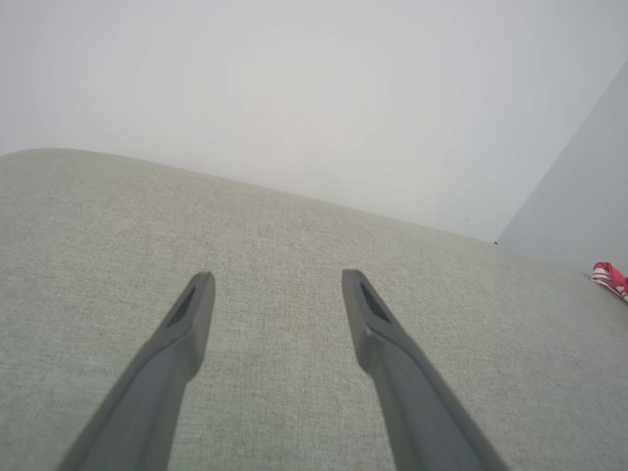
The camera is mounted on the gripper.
Q: Going by depth from the camera, is the spot at (502, 172) the nearer one relative to the spot at (305, 447)?
A: No
B: Yes
A: A
Q: Based on this photo, what's the distance between the spot at (407, 226) and the spot at (265, 359)?
A: 11.9 inches
B: 5.8 inches
C: 24.2 inches
D: 49.2 inches
A: A
Q: which one is more distant the spot at (553, 323) or the spot at (265, 359)
A: the spot at (265, 359)
B: the spot at (553, 323)
A: B
